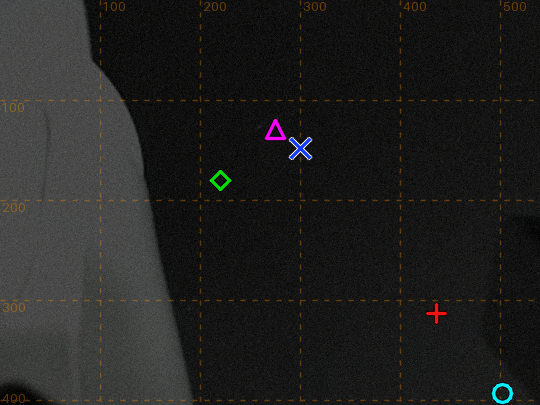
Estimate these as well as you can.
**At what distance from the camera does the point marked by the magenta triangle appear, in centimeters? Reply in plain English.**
Close to 36.7 cm.

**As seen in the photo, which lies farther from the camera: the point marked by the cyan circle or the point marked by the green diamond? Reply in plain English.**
Probably the point marked by the cyan circle.

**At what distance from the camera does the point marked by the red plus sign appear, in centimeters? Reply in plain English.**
Around 42.7 cm.

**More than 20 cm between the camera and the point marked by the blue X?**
yep

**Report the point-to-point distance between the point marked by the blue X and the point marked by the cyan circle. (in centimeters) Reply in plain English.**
They're about 15.1 cm apart.

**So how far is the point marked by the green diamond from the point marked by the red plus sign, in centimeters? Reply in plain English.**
Roughly 11.0 cm.

